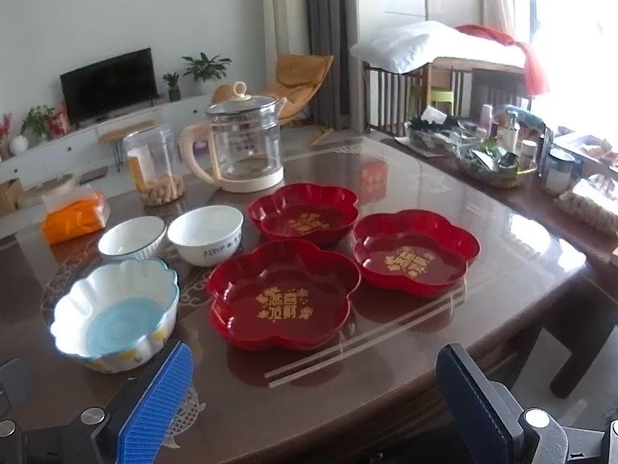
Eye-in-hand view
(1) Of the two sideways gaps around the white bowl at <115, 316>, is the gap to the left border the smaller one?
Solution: yes
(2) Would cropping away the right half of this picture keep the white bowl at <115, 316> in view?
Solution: yes
